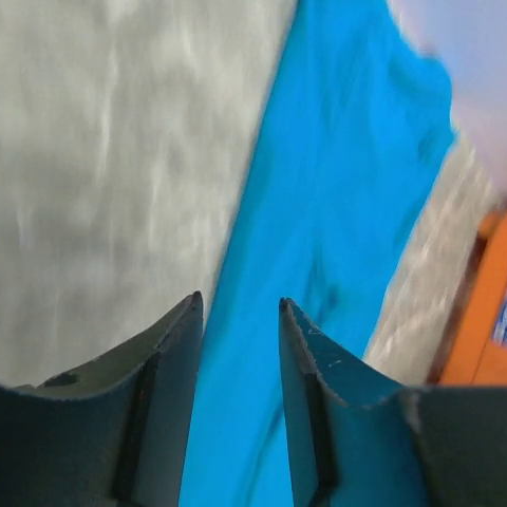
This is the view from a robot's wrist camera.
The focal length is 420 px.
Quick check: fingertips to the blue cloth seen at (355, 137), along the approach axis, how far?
8.2 in
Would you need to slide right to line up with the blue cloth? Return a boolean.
true
